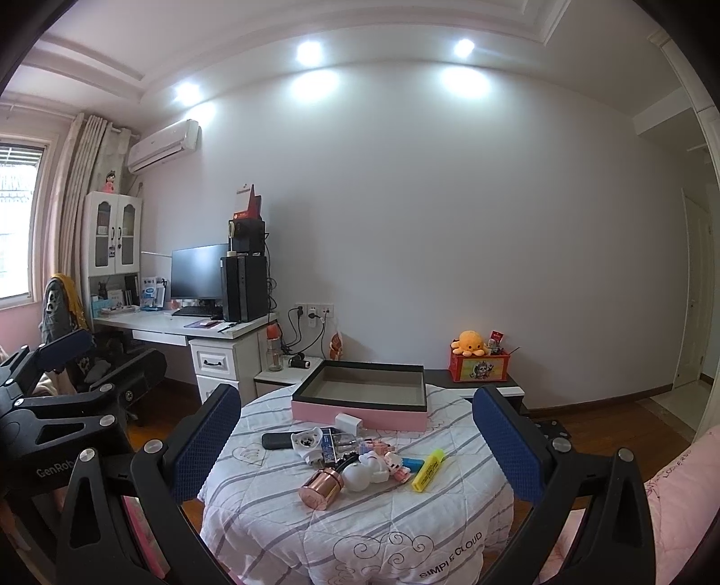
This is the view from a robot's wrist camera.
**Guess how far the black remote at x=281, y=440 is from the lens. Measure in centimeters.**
45.2 centimeters

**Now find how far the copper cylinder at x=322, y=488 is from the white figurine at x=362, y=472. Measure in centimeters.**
6.2 centimeters

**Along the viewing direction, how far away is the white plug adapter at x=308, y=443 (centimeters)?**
43.7 centimeters

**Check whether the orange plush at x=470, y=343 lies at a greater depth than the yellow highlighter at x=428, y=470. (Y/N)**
Y

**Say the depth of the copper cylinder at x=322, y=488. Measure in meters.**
0.313 meters

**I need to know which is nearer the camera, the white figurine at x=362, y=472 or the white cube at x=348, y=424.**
The white figurine

